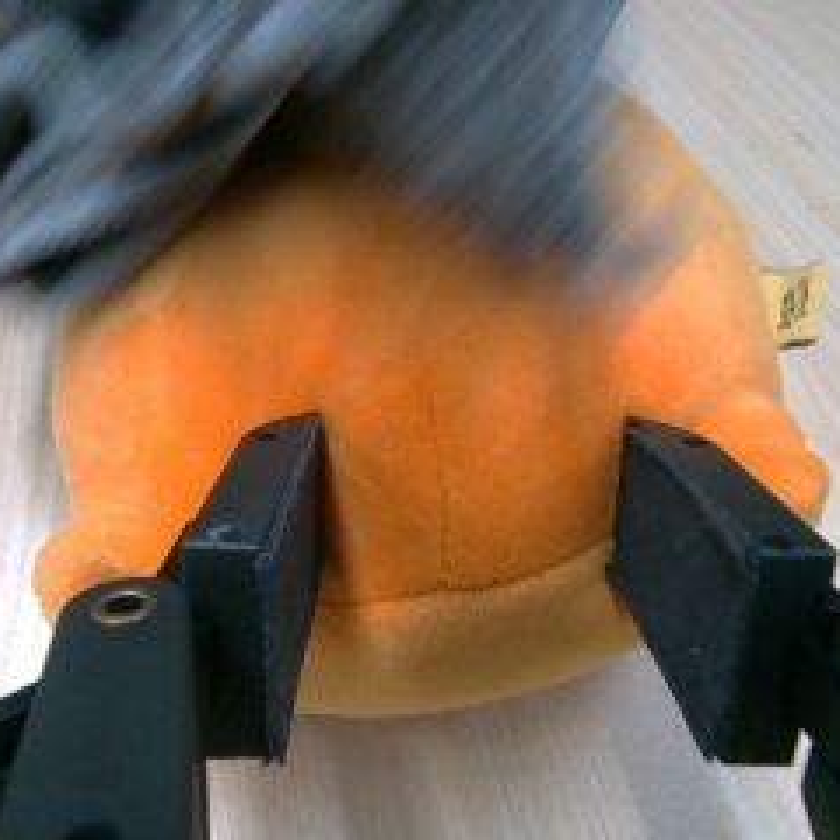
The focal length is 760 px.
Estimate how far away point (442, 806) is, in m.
0.142
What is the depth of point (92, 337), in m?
0.111
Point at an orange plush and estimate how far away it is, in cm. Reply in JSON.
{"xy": [327, 306], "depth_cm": 10.2}
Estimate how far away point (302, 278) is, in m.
0.102
